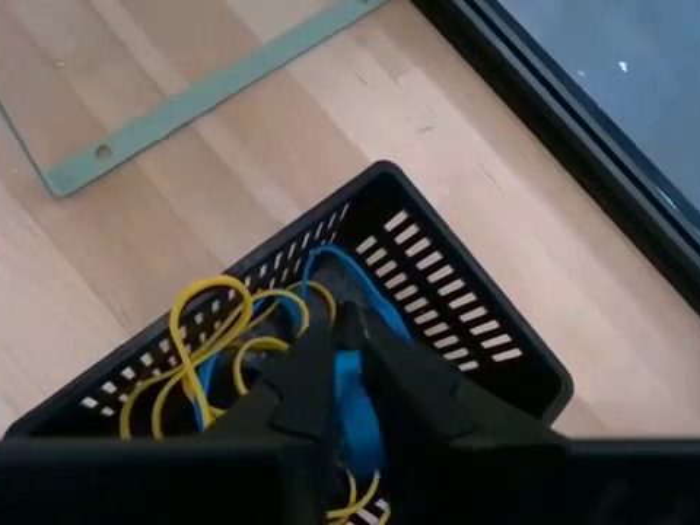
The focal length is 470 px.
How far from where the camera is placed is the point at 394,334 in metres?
0.098

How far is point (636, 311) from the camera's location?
0.279 m

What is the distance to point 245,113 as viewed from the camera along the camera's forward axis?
0.754ft

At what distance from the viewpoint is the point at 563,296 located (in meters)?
0.264

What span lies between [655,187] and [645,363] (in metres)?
0.099

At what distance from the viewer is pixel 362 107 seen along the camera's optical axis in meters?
0.255

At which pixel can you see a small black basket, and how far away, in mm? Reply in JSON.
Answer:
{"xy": [455, 314], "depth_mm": 200}

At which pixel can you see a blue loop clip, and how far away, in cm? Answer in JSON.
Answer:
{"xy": [346, 387], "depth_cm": 9.4}

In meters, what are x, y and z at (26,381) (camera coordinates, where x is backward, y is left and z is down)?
(-0.167, 0.121, 0.045)

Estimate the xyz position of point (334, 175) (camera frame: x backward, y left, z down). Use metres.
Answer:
(-0.237, 0.008, -0.043)

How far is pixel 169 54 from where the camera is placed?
22.5 cm

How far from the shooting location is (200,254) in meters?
0.203

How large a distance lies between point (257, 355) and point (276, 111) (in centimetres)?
12.4

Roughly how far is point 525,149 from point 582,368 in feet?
0.411

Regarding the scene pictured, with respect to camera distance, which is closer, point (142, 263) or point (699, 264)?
point (142, 263)

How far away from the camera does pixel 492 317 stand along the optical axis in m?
0.189

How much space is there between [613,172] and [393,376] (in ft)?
0.821

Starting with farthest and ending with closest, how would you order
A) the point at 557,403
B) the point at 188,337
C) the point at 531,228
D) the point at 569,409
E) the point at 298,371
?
the point at 531,228
the point at 569,409
the point at 557,403
the point at 188,337
the point at 298,371

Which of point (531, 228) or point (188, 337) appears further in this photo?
point (531, 228)
